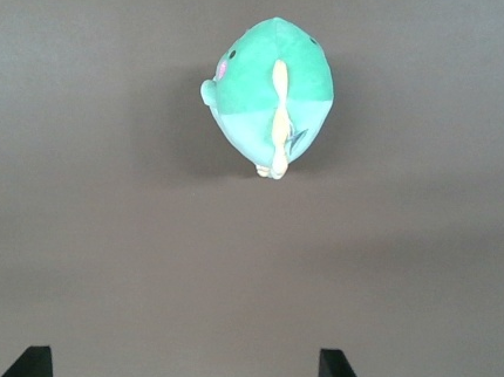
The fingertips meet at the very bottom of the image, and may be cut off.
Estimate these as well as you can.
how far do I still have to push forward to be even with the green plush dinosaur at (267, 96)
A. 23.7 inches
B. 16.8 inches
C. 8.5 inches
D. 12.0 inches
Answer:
C.
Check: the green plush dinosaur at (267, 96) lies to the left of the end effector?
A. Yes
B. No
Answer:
B.
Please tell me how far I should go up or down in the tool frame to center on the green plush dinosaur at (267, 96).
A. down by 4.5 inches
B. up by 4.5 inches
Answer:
B.
